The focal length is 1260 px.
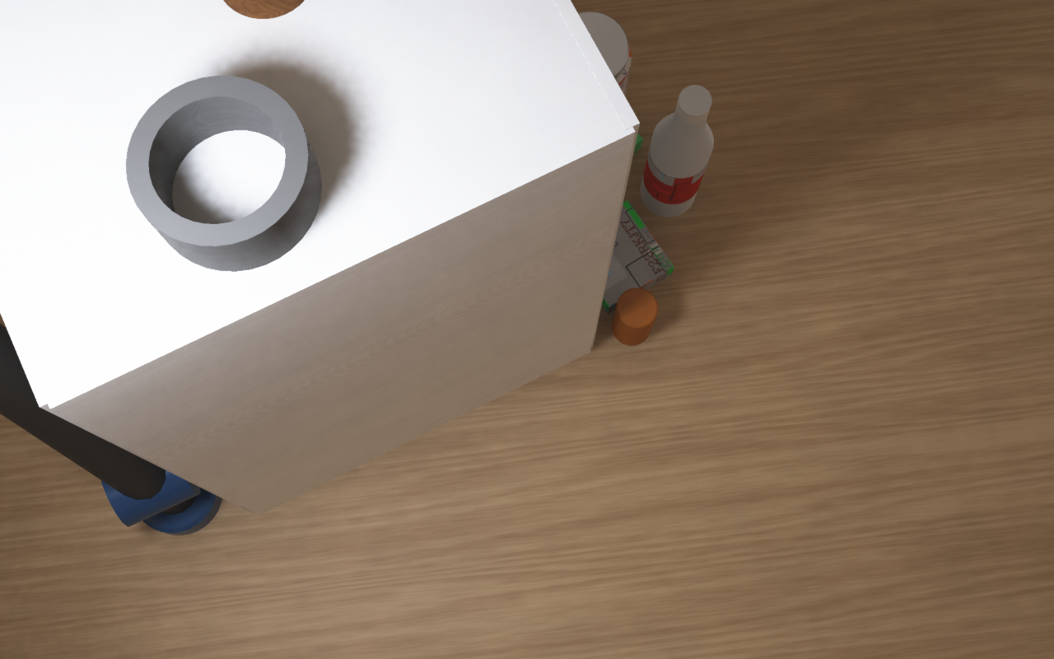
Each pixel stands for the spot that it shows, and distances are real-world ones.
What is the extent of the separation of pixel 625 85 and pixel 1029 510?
594 millimetres

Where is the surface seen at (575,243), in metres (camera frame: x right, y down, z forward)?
(0.035, -0.062, 0.917)

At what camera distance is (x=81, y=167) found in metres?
0.753

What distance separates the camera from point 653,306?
1.248 m

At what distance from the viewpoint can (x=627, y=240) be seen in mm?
1317

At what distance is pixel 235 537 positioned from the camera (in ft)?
4.168

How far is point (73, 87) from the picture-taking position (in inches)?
30.14

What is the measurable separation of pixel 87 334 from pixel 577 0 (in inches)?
33.18

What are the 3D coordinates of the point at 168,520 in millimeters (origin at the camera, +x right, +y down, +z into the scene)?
(-352, 187, 1240)

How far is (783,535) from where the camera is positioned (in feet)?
4.168

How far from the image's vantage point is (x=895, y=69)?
1.396 meters

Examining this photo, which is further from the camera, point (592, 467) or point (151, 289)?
point (592, 467)

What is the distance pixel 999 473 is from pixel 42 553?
3.182 ft

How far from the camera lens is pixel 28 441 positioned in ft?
4.248

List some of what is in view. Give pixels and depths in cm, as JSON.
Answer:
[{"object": "bottle", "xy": [678, 155], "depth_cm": 120.4}]

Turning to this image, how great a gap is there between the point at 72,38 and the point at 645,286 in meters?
0.683

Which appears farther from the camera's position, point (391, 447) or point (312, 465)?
point (391, 447)

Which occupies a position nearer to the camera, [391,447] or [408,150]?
[408,150]
